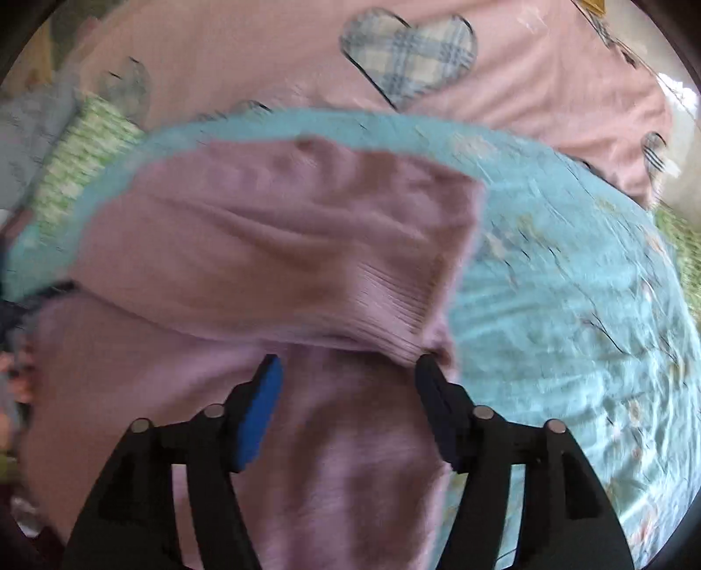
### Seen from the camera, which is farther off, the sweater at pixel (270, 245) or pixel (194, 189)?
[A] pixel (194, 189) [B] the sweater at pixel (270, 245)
[A] pixel (194, 189)

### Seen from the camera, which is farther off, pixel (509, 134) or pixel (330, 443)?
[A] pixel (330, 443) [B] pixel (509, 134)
[B] pixel (509, 134)

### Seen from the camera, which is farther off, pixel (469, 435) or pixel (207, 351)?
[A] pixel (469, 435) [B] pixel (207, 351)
[B] pixel (207, 351)

